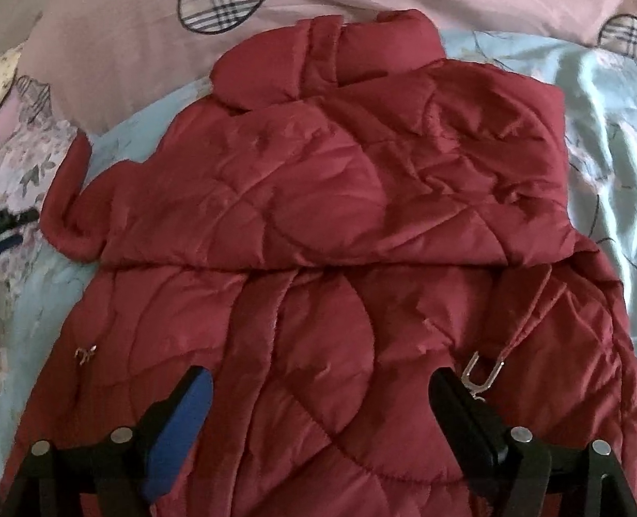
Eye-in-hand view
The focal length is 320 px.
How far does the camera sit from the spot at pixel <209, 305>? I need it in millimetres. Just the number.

220

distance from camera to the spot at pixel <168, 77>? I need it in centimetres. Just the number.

42.7

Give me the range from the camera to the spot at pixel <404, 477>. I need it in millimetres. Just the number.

118

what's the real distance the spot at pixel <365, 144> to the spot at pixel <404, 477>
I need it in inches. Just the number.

8.5

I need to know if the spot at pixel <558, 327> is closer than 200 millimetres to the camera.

Yes.

